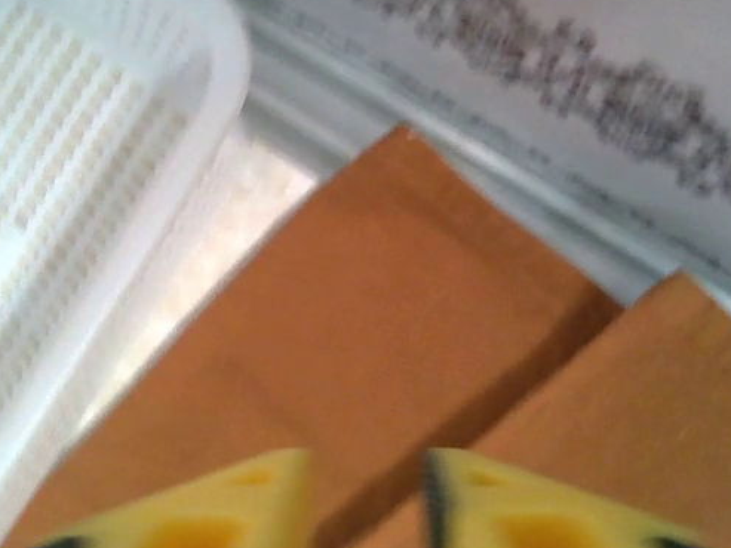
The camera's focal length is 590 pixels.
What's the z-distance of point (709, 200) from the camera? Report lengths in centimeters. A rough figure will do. I'd estimate 21cm.
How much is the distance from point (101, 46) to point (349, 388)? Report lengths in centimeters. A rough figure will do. It comes to 23cm.
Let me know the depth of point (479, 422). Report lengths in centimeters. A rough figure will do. Estimated at 27cm.
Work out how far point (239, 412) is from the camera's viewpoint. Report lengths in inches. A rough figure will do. Approximately 12in.
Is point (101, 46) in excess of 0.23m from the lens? yes
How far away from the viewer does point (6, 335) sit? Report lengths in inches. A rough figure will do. 13in or so.
